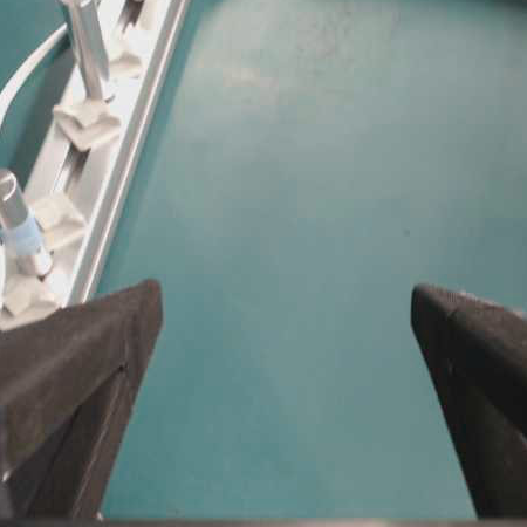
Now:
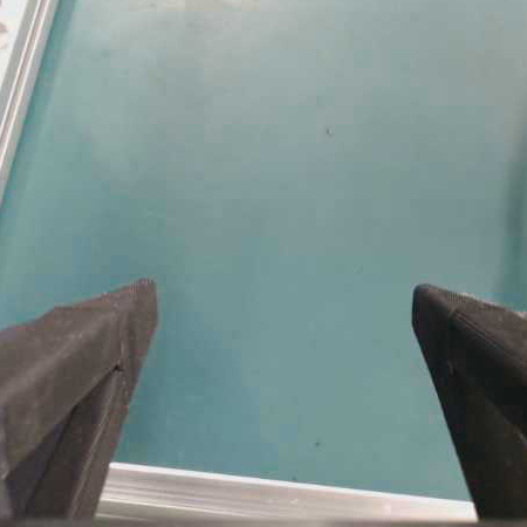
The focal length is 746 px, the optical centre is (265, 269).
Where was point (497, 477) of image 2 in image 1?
on the gripper
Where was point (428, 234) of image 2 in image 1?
hidden
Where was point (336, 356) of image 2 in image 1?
[413, 457]
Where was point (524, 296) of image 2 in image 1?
out of view
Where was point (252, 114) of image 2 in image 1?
[338, 212]
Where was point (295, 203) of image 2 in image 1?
[377, 301]
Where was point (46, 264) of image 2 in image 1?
hidden
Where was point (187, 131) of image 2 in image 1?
[276, 225]
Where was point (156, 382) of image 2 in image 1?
[238, 470]
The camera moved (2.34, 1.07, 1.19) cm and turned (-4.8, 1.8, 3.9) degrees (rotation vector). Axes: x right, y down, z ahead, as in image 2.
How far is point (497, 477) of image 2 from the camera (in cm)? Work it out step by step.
Same point in image 1: it moves with the camera, so can't triangulate
Estimated depth ≈ 12.6 cm
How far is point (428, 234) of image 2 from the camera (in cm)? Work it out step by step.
Same point in image 1: hidden, so can't triangulate
Estimated depth ≈ 28.2 cm
